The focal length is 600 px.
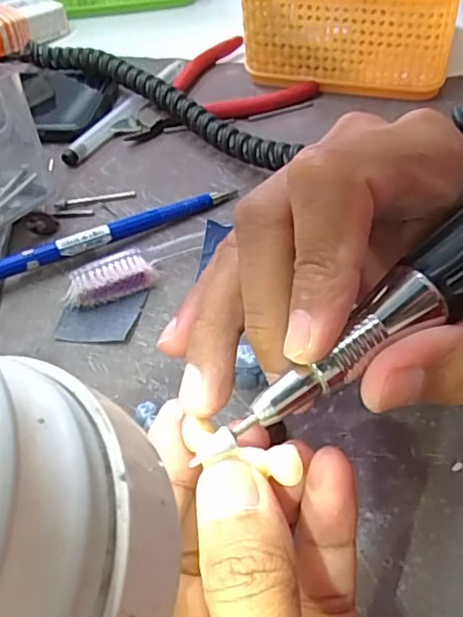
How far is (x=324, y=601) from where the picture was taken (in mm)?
145

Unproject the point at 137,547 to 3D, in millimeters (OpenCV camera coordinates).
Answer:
(-11, 29, 73)

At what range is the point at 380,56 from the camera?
0.355 m

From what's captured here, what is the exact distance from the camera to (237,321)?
163 millimetres

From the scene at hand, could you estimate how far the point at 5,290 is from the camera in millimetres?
284

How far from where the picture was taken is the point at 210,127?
339 millimetres

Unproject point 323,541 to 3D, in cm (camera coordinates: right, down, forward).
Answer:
(2.2, 5.6, 14.3)

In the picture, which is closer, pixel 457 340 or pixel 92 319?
pixel 457 340

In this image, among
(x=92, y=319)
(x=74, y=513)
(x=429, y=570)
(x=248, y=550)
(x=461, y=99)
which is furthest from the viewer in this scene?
(x=461, y=99)

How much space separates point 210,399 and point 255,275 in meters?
0.034

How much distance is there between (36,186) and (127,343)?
99 mm

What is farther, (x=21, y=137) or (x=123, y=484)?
(x=21, y=137)

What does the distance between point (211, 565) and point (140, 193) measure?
0.763ft

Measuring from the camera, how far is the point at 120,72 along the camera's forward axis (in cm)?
38.3

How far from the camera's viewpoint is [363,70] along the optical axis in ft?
1.196

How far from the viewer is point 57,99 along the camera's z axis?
1.379 ft

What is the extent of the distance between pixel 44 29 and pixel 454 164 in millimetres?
399

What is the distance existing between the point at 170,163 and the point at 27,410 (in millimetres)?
281

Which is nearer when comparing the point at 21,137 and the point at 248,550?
the point at 248,550

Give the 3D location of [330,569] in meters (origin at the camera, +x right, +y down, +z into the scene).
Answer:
(0.024, 0.063, 0.144)

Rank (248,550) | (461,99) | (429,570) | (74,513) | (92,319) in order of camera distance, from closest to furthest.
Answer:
(74,513) < (248,550) < (429,570) < (92,319) < (461,99)

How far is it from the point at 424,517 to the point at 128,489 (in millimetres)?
146

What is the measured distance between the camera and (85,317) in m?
0.266
